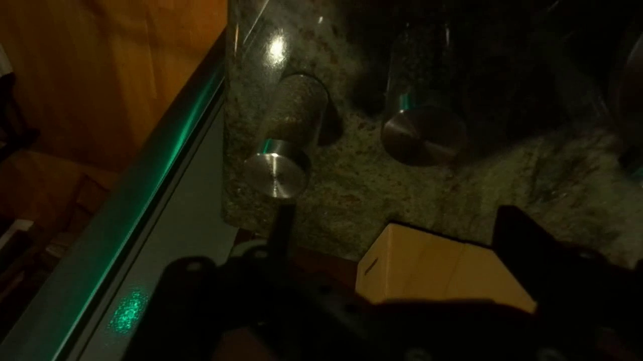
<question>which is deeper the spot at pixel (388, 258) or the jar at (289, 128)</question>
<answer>The spot at pixel (388, 258)</answer>
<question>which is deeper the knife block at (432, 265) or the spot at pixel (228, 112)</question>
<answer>The knife block at (432, 265)</answer>
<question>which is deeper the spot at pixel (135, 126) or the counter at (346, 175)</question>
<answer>The spot at pixel (135, 126)</answer>
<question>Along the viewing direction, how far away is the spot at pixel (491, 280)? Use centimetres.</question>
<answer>38.6 cm</answer>
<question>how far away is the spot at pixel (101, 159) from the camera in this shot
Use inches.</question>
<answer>73.2 in</answer>
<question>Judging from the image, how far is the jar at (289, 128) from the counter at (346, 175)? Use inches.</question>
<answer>5.0 in</answer>
